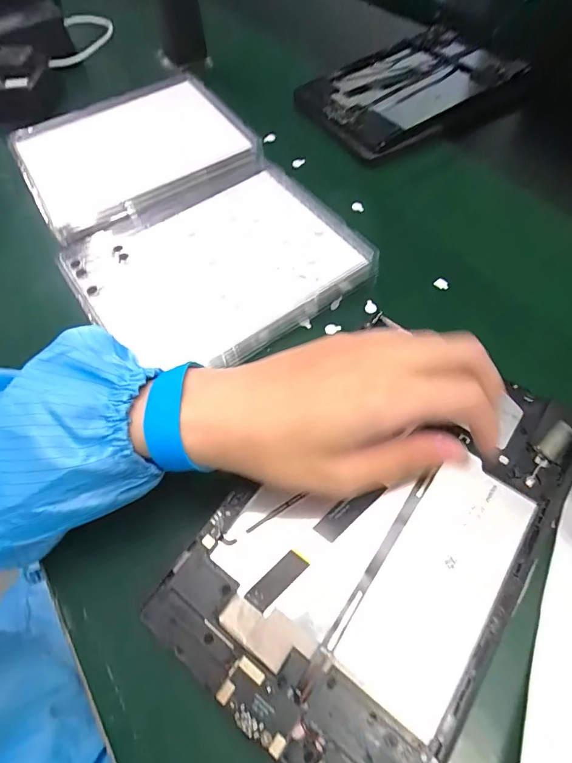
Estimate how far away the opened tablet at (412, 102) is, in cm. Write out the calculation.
Edge pixels: (339, 142), (518, 59)
Real size ≈ 23.4 cm
Apparent size = √((518 − 339)² + (142 − 59)²) = 197 px
Focal length ≈ 410 px
Depth = focal length × real size ÷ apparent size = 410 × 23.4 ÷ 197 = 48.7 cm
